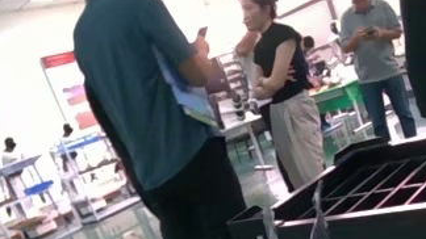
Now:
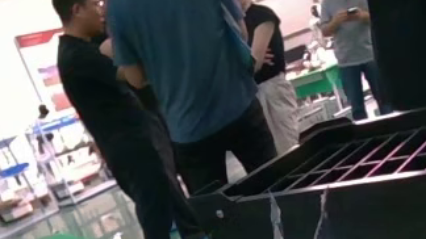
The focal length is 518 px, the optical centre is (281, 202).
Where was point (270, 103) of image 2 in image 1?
[293, 119]
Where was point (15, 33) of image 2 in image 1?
[40, 54]
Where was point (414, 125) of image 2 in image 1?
out of view
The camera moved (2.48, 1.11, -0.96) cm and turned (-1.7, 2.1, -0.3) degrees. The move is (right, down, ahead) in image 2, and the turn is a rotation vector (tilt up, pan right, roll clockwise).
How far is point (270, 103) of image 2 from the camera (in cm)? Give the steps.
In image 1: (293, 119)
Lens distortion: small
With the camera's turn undone = (293, 119) rotated by (1.7, -2.1, 0.3) degrees = (275, 103)
Parallax in x = 275 - 270 = 5 px, too small to triangulate
Estimated depth ≈ 266.0 cm
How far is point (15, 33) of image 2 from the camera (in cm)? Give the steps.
In image 1: (40, 54)
Lens distortion: small
With the camera's turn undone = (40, 54) rotated by (1.7, -2.1, 0.3) degrees = (15, 33)
Parallax in x = 15 - 15 = 0 px, too small to triangulate
Estimated depth ≈ 729.1 cm
